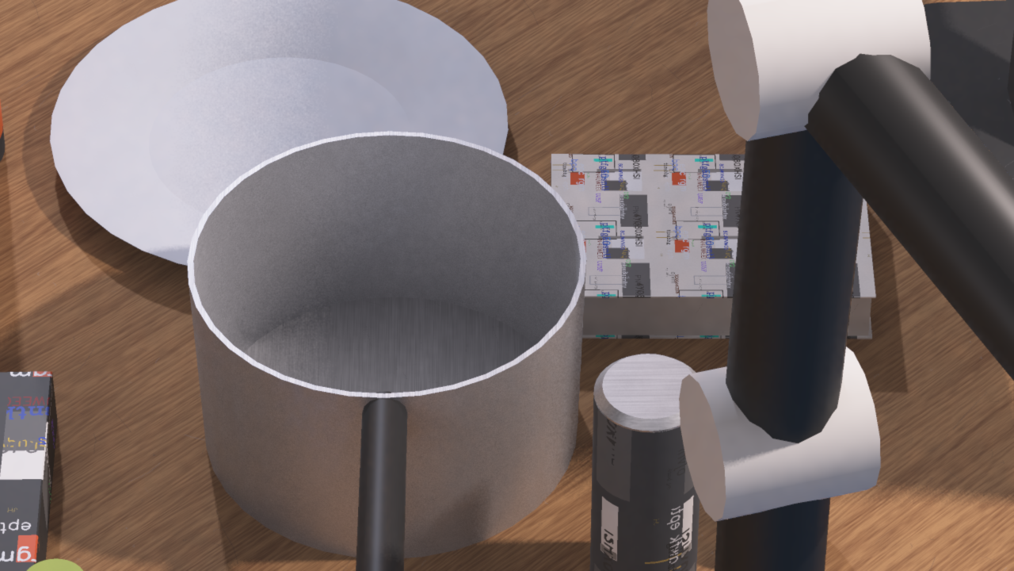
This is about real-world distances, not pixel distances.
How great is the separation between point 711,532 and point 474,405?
0.511 feet

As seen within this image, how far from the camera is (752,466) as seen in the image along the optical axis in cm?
172.3

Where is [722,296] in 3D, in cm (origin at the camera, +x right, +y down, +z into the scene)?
(11.4, 0.6, 207.7)

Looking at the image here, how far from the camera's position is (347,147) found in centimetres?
204.5

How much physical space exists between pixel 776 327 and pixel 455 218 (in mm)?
424

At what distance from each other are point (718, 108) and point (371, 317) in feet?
0.866

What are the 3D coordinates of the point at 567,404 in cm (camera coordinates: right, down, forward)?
(3.1, 6.0, 198.8)

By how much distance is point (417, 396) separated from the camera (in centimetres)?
189.9

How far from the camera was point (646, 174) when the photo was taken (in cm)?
215.0

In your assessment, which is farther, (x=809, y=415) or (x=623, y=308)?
(x=623, y=308)

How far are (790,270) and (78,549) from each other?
0.491 meters

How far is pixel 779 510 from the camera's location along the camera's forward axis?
1.756 meters

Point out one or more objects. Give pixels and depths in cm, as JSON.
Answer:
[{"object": "pot", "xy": [392, 313], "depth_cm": 210.6}]

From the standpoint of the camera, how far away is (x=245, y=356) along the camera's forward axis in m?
1.919

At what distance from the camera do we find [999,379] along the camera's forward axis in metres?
2.074

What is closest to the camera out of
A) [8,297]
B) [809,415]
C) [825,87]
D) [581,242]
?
[825,87]

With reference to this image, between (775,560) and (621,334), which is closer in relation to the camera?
(775,560)

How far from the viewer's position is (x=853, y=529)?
1992 mm
